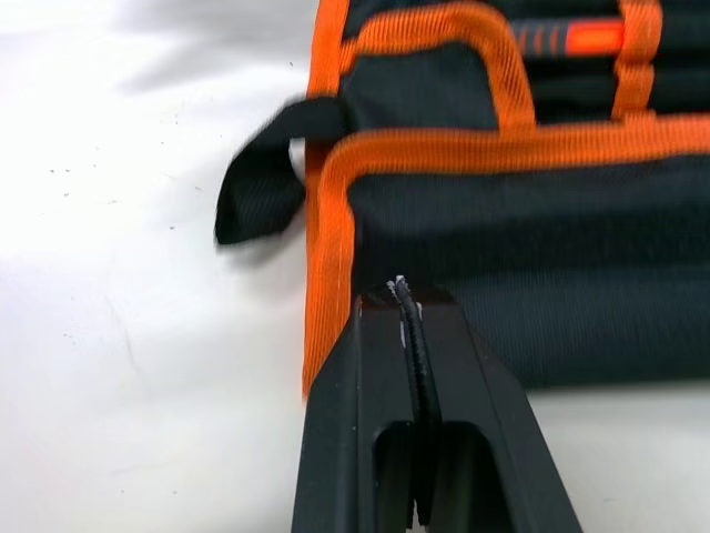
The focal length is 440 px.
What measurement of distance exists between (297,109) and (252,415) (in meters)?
0.083

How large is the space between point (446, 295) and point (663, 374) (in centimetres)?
5.5

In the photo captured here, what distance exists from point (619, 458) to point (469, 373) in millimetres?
54

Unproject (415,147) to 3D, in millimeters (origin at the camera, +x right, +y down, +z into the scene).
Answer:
(15, -30, 114)

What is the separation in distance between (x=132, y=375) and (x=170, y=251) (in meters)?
0.035

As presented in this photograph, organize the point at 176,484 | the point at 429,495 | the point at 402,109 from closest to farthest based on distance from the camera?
the point at 429,495, the point at 176,484, the point at 402,109

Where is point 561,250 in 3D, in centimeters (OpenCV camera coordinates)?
(5.0, -0.3, 10.6)

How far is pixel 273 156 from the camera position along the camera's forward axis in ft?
0.379

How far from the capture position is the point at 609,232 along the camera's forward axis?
105 millimetres

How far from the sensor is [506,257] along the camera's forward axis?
0.106 m

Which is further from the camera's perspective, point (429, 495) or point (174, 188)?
point (174, 188)

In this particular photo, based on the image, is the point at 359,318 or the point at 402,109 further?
the point at 402,109

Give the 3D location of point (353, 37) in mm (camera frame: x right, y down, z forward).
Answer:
(-1, -69, 134)

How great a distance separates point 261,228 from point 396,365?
0.213 feet

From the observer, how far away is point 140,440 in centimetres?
9.9

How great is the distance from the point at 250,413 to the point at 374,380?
5.1 cm

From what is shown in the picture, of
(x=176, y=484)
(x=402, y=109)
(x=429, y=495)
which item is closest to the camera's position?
(x=429, y=495)

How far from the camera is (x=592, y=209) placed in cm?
10.5

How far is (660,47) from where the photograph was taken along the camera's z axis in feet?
0.405

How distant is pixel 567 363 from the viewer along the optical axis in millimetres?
98

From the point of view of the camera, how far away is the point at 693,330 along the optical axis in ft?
0.311

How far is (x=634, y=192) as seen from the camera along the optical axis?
0.104 meters

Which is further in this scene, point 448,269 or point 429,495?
point 448,269
